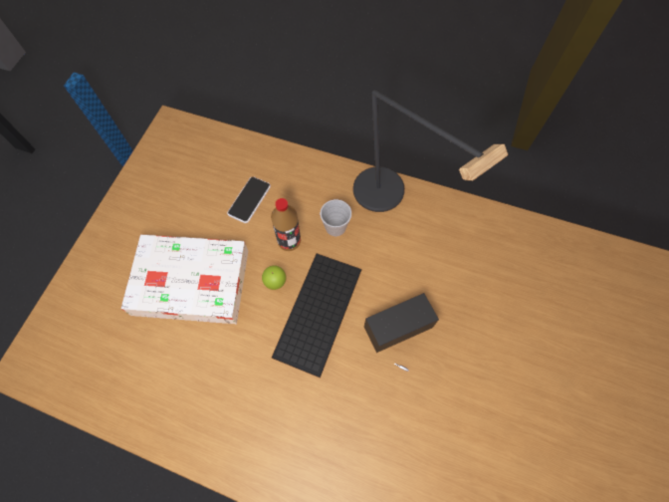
Give the depth of the cup near <335, 216> relative to the camera. Answer in cm. Leave out the unit.
129.6
What's the depth of the keyboard near <317, 315> in this frame (cm)? Leave out the unit.
117.8
does the point at <262, 278> sit closer to the lens than the point at <244, 483> does
(yes/no)
no
How far is the box near <186, 279> from where the picture was taken (cm)? Leave out the unit.
116.4
Tell me the distance from the camera to the point at <321, 267>. Answer in cm. Leave out the unit.
123.1
depth of the point at <184, 268>
Answer in cm. Leave out the unit.
117.6
